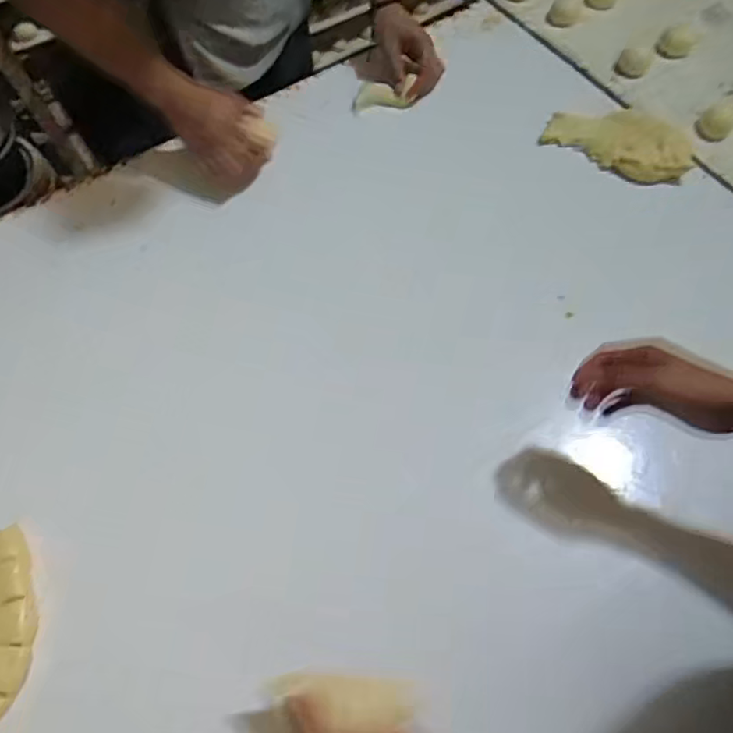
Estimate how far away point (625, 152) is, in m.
0.82
